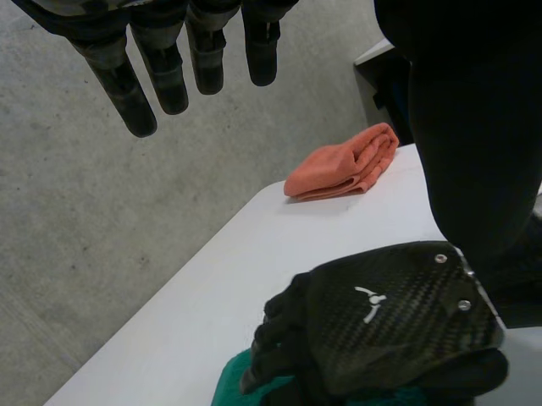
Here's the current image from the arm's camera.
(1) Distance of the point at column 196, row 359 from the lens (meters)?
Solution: Roughly 0.444 m from the viewpoint.
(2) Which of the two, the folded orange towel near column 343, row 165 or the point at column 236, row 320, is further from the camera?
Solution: The folded orange towel near column 343, row 165, I'd say.
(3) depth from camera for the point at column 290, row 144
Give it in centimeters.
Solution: Depth: 117.5 cm.
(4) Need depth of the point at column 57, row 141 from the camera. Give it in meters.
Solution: 0.628 m or so.
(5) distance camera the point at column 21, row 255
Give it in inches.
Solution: 22.1 in, roughly.
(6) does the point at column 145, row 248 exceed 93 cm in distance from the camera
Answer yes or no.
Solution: no
